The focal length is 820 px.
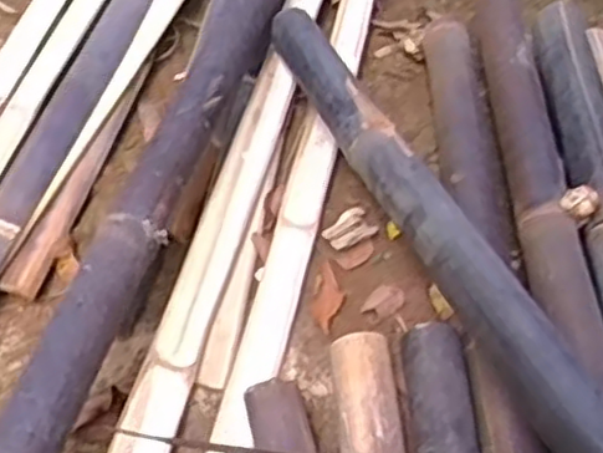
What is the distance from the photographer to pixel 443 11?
4.357 feet

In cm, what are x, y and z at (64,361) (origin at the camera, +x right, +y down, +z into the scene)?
(-20.9, 11.9, 71.9)

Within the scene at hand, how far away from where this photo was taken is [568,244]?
87.7cm

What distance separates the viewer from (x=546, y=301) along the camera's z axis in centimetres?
83.3

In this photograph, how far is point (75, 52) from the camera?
1111mm

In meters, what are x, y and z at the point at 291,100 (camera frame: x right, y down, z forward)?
(-0.014, -0.172, 1.139)

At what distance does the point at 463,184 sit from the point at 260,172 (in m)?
0.25

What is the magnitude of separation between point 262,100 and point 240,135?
0.225 feet

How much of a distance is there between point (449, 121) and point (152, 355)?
20.24 inches

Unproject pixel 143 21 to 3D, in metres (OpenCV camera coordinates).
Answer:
(-0.219, -0.283, 1.158)

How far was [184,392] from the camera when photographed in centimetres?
84.5

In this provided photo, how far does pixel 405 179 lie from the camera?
2.939 ft

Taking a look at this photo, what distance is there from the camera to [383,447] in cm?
78.7

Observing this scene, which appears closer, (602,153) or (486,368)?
(486,368)

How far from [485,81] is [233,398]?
560 millimetres

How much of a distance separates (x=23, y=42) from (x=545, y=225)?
731 mm

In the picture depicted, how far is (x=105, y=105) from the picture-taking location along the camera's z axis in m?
1.07

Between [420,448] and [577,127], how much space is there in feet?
1.47

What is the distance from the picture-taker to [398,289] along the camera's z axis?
0.96 metres
